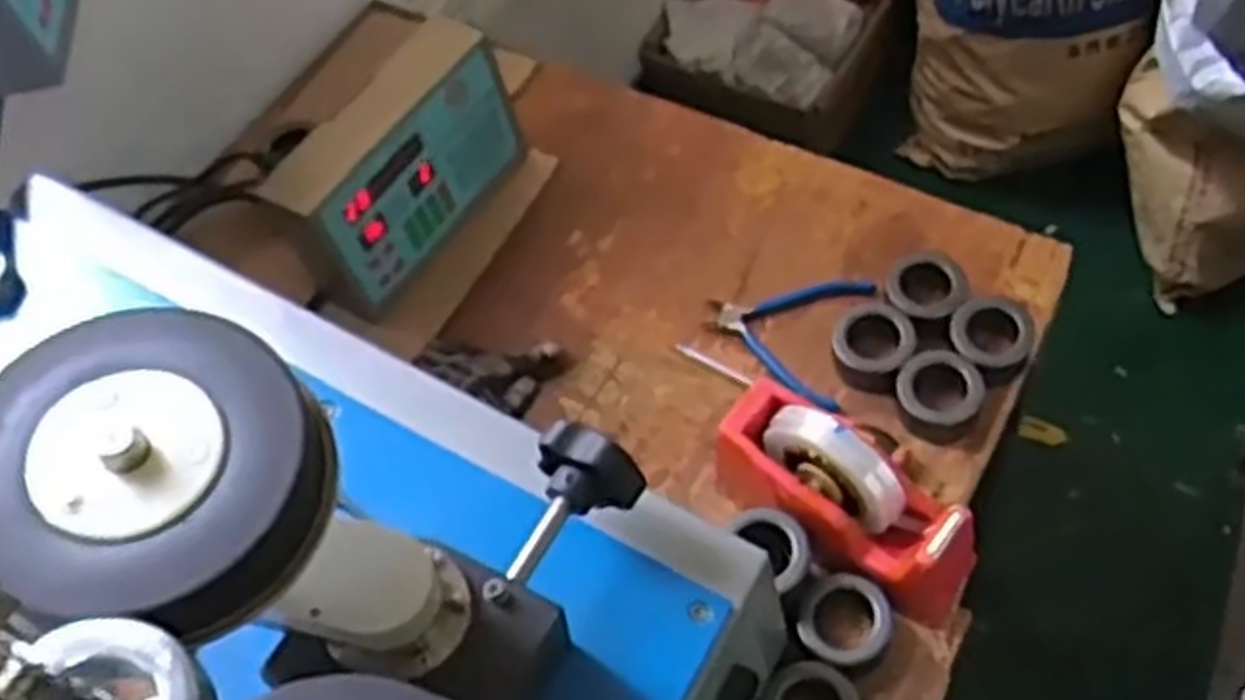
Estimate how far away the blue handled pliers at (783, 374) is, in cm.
99.5
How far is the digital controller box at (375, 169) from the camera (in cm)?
101.8
